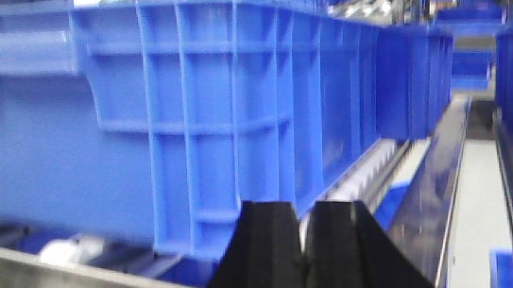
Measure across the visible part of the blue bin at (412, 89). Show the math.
True span: about 16.3 cm
Opposite edges: (411, 139), (415, 25)
Apparent span = sqrt((415 - 411)^2 + (139 - 25)^2) = 114 px
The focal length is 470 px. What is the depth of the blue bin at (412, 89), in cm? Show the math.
Distance = focal length * true span / apparent span = 470 * 16.3 / 114 = 67.2 cm
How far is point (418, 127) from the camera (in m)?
0.675
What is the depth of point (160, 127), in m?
0.296
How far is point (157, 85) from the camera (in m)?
0.295
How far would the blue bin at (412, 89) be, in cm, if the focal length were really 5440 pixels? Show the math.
Distance = focal length * true span / apparent span = 5440 * 16.3 / 114 = 777.8 cm
